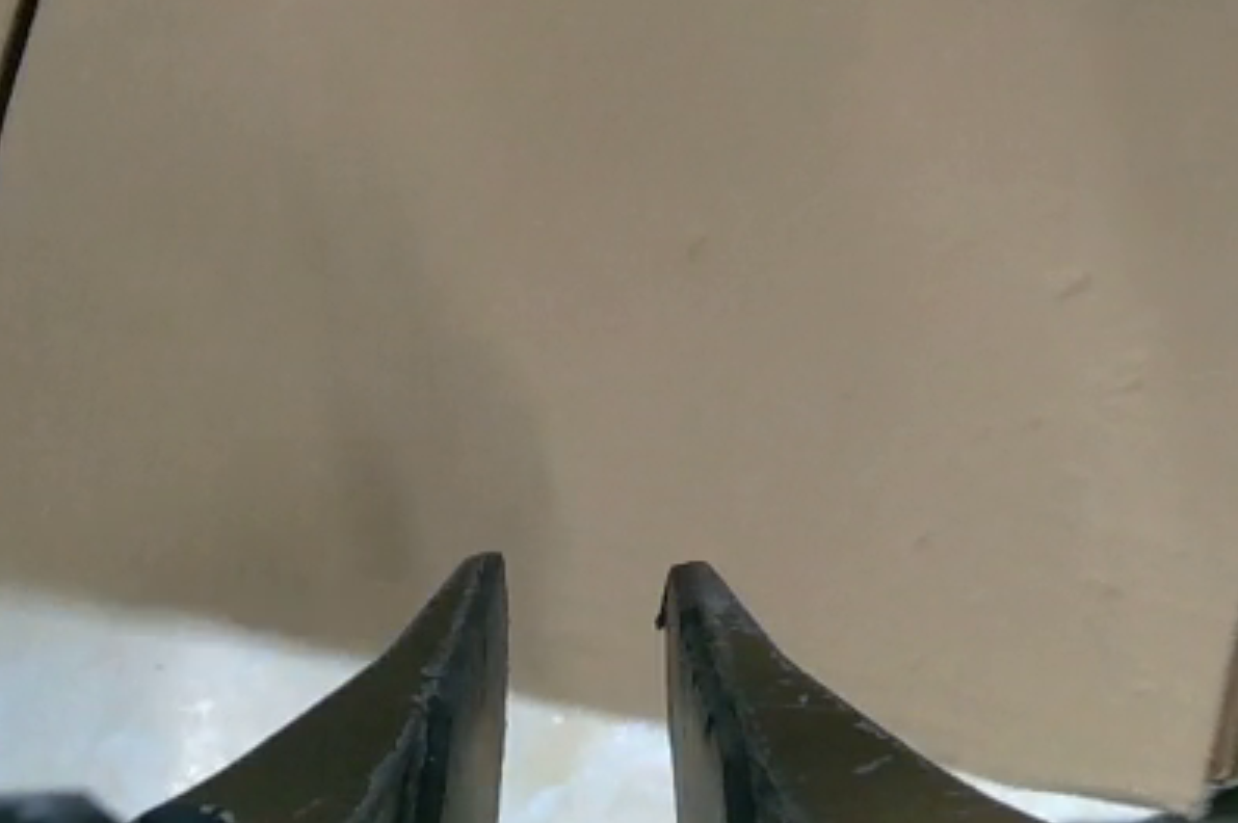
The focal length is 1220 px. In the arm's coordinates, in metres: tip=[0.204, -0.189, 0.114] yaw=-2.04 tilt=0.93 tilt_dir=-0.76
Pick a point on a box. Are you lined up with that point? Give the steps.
Box: at (600, 138)
Where the gripper would land if it went straight down: (486, 556)
Gap right in the picture ≈ 0.019 m
Gap up in the picture ≈ 0.069 m
Picture right, in the arm's axes = (cos(yaw), sin(yaw)) = (cos(-2.04), sin(-2.04)) = (-0.452, -0.892)
Picture up, in the arm's axes = (-sin(yaw), cos(yaw)) = (0.892, -0.452)
Move = gap right × picture right + gap up × picture up = 0.019 × (-0.452, -0.892) + 0.069 × (0.892, -0.452) = (0.053, -0.048) m
New position = tip + move = (0.204, -0.189) + (0.053, -0.048) = (0.257, -0.237) m
Length of the move = √(0.053² + (-0.048)²) = 0.072 m
Lined up (within 0.02 m)? 0.072 ≥ 0.02, so no
